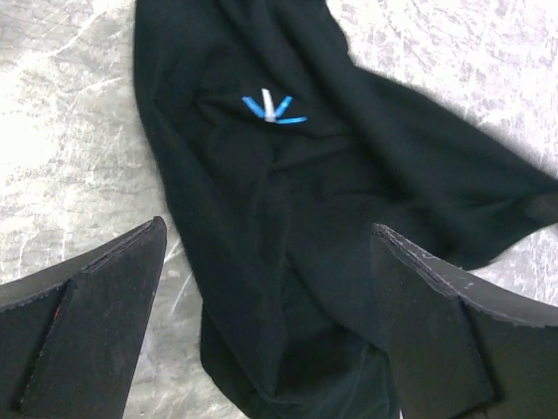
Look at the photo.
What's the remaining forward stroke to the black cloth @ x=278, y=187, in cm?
12.1 centimetres

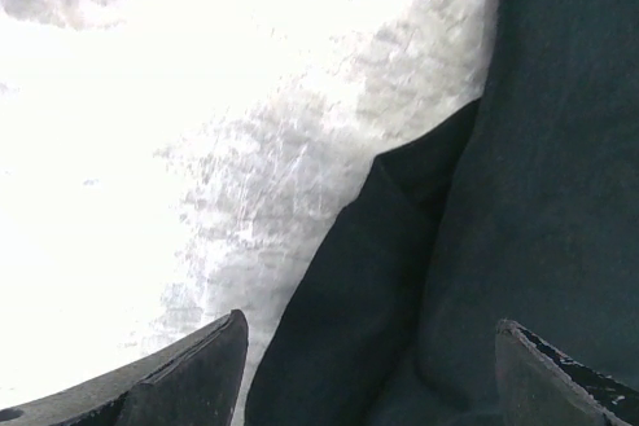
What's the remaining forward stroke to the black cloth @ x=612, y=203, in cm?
10.2 centimetres

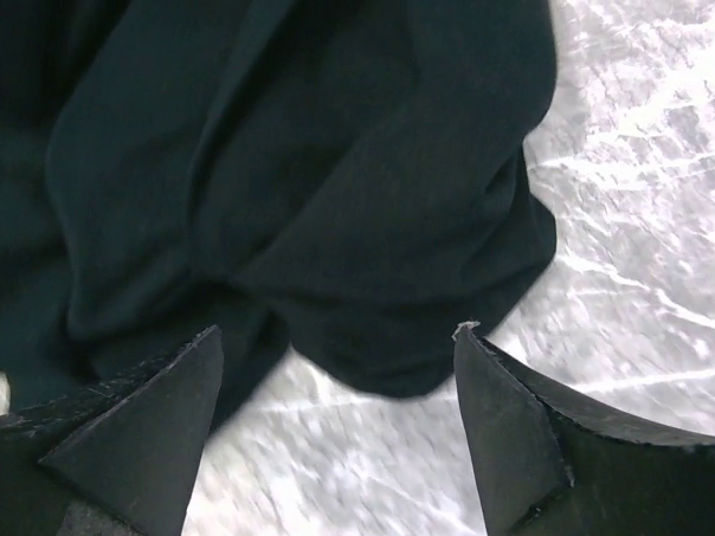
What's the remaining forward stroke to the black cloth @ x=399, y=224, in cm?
2.9 centimetres

